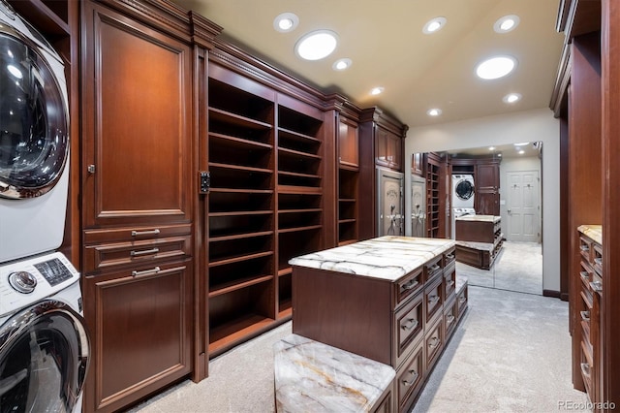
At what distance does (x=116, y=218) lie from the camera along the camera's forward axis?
4.91 ft

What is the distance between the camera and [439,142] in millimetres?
4262

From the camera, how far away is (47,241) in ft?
3.58

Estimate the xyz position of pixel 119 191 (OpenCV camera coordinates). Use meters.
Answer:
(-1.03, -0.08, 1.52)

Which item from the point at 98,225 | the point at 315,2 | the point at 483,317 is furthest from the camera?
the point at 483,317

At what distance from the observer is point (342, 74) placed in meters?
3.03

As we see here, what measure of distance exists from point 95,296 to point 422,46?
11.1 feet

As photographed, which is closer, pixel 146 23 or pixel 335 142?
pixel 146 23

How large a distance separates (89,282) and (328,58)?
8.58ft

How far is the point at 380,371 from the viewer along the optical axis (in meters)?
1.26

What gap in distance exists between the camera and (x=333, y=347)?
148 cm

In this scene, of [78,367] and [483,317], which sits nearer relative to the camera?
[78,367]

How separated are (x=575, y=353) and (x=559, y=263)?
219 centimetres

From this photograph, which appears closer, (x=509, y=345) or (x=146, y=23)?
(x=146, y=23)

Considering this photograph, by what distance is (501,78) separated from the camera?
3248 millimetres

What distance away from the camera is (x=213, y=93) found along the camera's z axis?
98.3 inches

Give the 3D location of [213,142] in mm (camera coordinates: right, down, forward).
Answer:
(-840, -561, 2438)

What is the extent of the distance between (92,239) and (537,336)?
337 cm

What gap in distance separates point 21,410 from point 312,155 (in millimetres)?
2725

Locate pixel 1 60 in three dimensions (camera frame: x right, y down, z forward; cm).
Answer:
(-97, -46, 88)

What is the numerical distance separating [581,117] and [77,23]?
2817 millimetres

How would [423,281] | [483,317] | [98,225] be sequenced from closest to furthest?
[98,225], [423,281], [483,317]

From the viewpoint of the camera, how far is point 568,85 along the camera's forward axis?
8.26 ft
